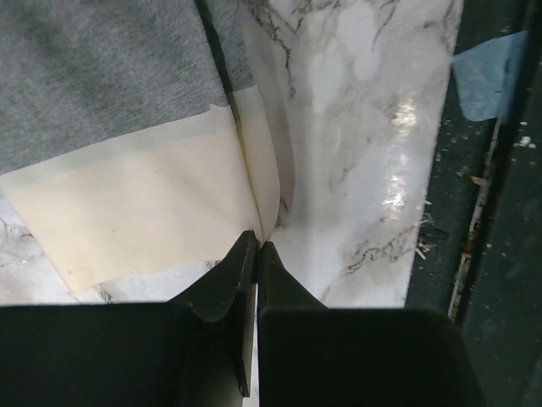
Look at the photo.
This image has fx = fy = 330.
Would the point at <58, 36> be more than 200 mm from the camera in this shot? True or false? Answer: false
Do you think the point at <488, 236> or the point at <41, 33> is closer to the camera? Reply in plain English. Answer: Between the point at <488, 236> and the point at <41, 33>, the one closer to the camera is the point at <41, 33>.
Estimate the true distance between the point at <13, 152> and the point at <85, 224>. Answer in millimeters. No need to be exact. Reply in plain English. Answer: Between the point at <13, 152> and the point at <85, 224>, the distance is 45 mm.
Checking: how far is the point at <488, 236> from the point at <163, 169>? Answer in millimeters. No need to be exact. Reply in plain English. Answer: The straight-line distance between the point at <488, 236> and the point at <163, 169> is 155 mm.
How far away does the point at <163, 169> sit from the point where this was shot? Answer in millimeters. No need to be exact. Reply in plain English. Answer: In this image, the depth of the point at <163, 169> is roughly 151 mm.
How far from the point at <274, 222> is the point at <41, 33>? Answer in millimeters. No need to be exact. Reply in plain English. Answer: The segment joining the point at <41, 33> and the point at <274, 222> has a length of 121 mm.
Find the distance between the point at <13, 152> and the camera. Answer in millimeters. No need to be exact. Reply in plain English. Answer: From the viewpoint of this photo, the point at <13, 152> is 153 mm away.
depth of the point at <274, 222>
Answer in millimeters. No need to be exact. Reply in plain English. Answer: The range from the camera to the point at <274, 222> is 154 mm.
